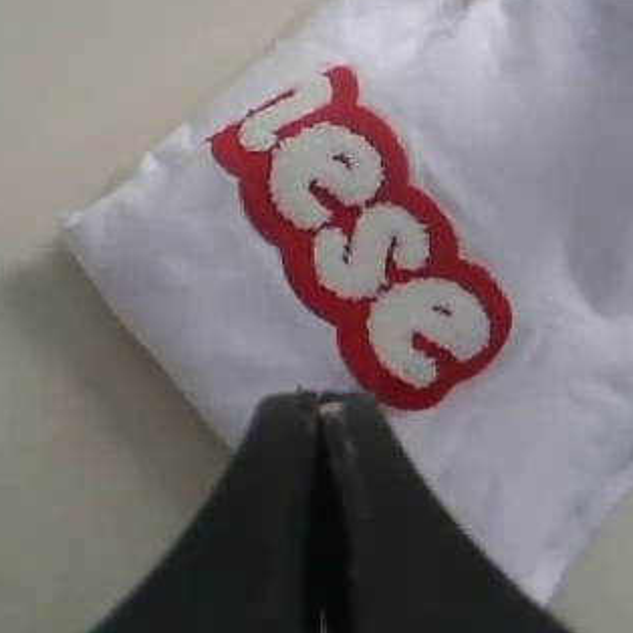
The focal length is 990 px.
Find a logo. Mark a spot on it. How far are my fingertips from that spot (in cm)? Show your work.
Where the fingertips would meet: pixel (320, 467), depth ≈ 12.0 cm
Logo: pixel (420, 317), depth ≈ 38.2 cm
Forward = object depth - fingertip depth = 38.2 - 12.0 = 26.2 cm
Right of the fingertips ≈ 4.2 cm
Down from the fingertips ≈ 1.2 cm
Straight-line distance = √(forward² + right² + down²) = √(26.2² + 4.2² + 1.2²) = 26.6 cm
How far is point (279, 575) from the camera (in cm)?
7.8
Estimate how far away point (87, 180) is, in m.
0.429
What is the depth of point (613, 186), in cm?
41.5
